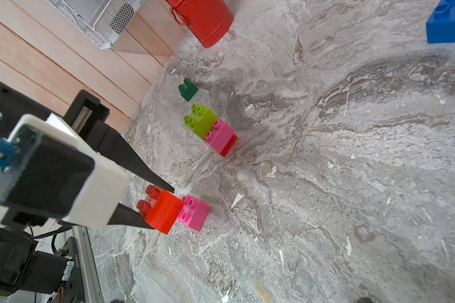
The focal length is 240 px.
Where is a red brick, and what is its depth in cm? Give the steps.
Location: (167, 213)
Opposite edges: (149, 224), (168, 192)
Apparent size = √((168 - 149)² + (224 - 192)²) = 37 px
Real size ≈ 3.1 cm
Distance = focal length × real size / apparent size = 240 × 3.1 / 37 = 20.1 cm
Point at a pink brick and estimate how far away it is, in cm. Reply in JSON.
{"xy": [195, 212], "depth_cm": 27.9}
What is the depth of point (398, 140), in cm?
18.7
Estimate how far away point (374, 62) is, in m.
0.23
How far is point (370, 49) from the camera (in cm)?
24.5
